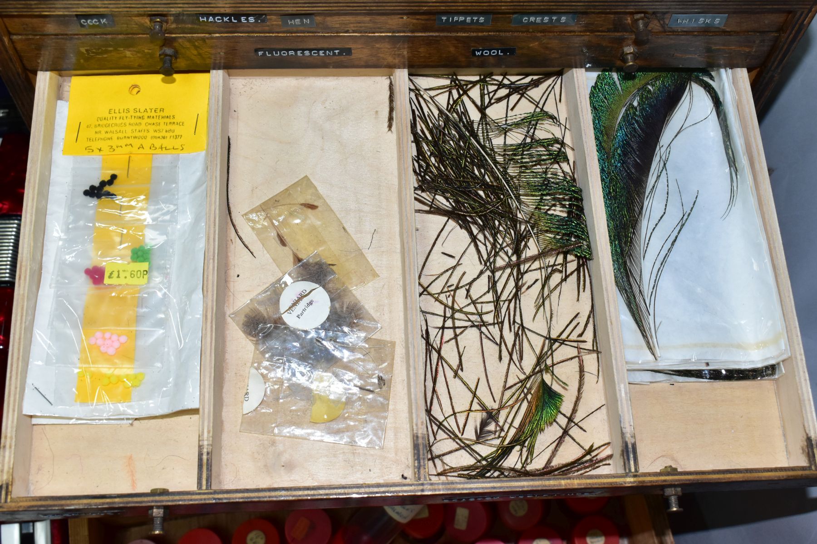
Tell me the actual length of the plastic zip bag near (326, 395). A rough figure will do. Answer: Approximately 73 mm.
Which one is deeper in the image, the clear plastic bag near (118, 316) or the red bottle cap near (519, 513)? Answer: The red bottle cap.
Guess the length of the yellow paper label near (137, 114). A rough figure will do. Answer: Approximately 70 mm.
Could a parallel gripper set to 13 mm close around the red bottle cap near (519, 513)? Write 1 for yes and 0 for no. Answer: 0
How wide must the gripper open to fit around the clear plastic bag near (118, 316)? A rough figure will do. Answer: Approximately 77 mm.
